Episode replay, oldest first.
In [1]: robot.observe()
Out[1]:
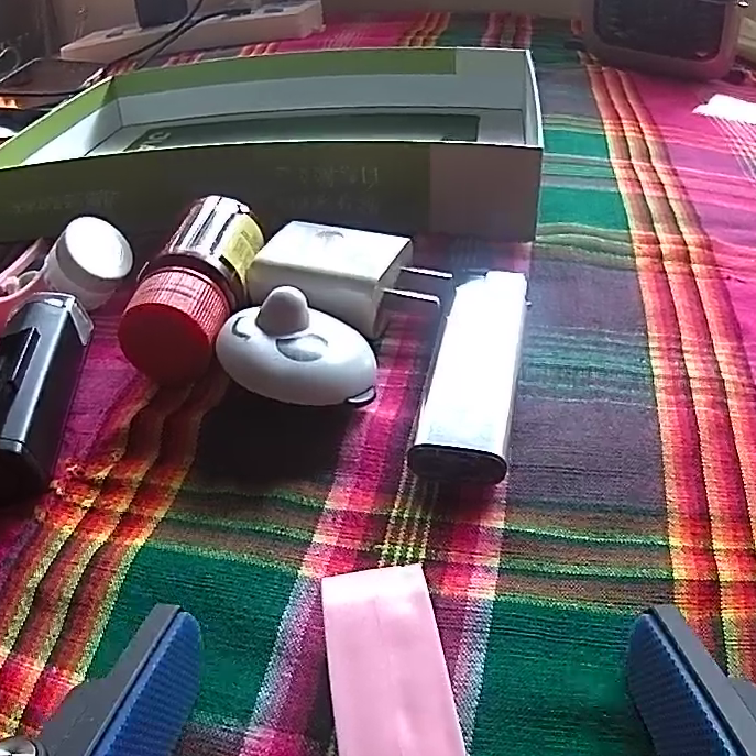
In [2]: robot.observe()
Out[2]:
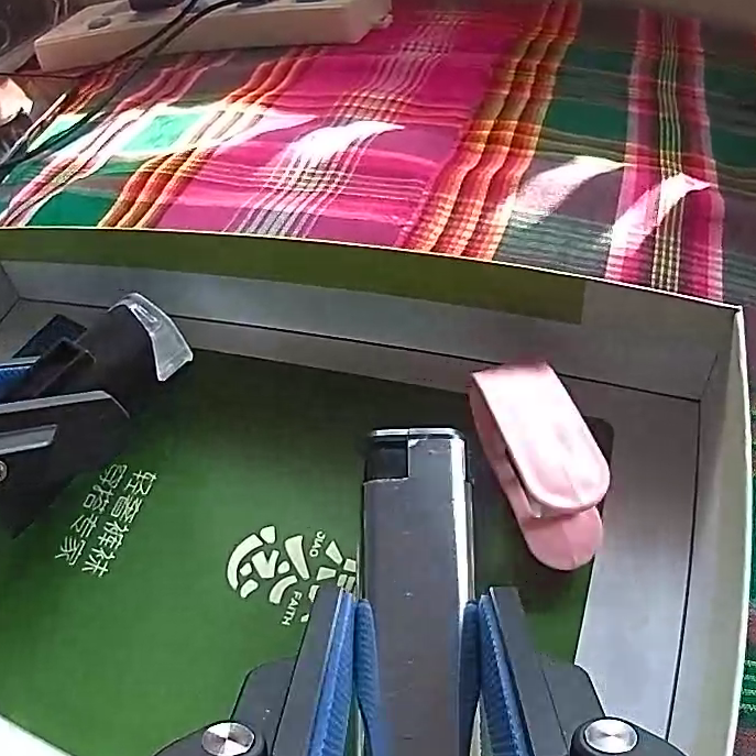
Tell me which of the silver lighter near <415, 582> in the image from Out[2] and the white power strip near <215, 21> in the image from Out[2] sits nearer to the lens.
The nearer one is the silver lighter.
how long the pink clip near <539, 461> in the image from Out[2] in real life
Maybe 0.047 m.
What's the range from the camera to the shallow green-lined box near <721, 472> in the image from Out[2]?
Maybe 0.135 m.
